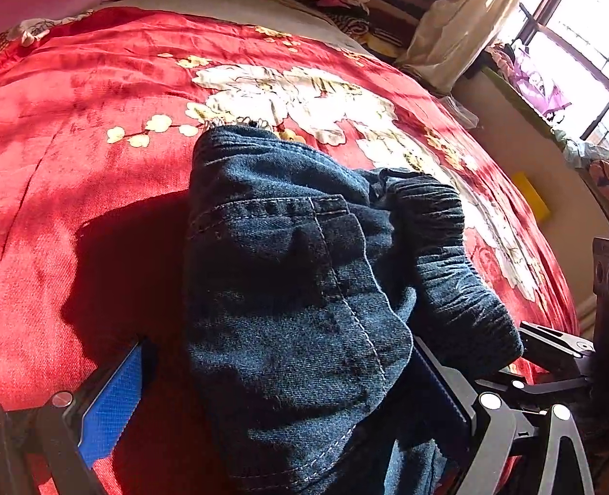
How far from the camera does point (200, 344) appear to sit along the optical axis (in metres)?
0.089

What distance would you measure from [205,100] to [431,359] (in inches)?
9.68

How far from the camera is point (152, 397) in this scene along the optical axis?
0.309ft

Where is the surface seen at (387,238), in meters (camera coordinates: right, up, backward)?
(0.032, 0.004, -0.114)

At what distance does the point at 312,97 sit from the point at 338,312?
288 mm

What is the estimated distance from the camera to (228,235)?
0.312 ft

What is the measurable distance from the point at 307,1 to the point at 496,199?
1585 mm

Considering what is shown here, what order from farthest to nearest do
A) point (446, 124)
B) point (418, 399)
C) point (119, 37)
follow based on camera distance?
point (446, 124)
point (119, 37)
point (418, 399)

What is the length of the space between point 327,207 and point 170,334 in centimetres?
8.2

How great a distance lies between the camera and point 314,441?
71 millimetres

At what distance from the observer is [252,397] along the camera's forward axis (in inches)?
3.02

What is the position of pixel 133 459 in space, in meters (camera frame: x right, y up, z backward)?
(-0.062, -0.080, -0.077)

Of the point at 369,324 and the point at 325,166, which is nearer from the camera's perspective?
the point at 369,324

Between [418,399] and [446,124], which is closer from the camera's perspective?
[418,399]

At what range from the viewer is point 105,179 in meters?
0.142

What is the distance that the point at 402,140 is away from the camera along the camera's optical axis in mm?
344

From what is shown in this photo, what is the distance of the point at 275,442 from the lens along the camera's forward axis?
7.1 cm

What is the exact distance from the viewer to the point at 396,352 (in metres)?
0.085

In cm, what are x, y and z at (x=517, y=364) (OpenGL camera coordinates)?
(18.8, -9.7, -19.5)

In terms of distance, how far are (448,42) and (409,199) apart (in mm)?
1822

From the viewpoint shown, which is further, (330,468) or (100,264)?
(100,264)

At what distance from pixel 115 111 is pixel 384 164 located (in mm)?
243

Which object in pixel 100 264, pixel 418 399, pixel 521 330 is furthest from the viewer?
pixel 521 330
